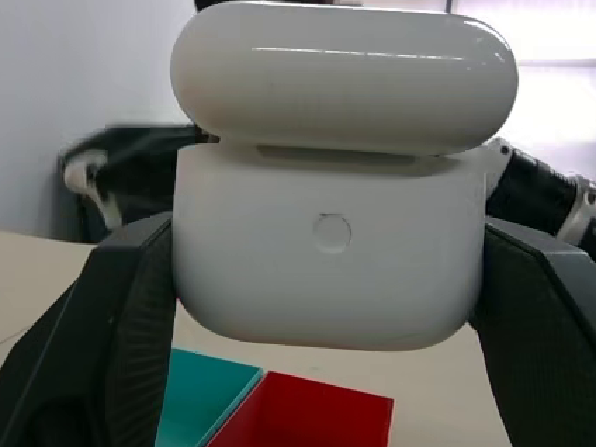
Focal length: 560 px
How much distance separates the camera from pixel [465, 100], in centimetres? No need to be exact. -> Close to 8 cm.
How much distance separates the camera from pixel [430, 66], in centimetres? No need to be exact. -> Close to 8 cm.
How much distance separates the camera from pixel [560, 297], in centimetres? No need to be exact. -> Close to 7 cm.
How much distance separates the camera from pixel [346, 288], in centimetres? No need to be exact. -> Close to 9 cm.
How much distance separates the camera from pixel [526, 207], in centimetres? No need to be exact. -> Close to 28 cm.
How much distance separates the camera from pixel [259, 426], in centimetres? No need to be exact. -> Close to 34 cm.
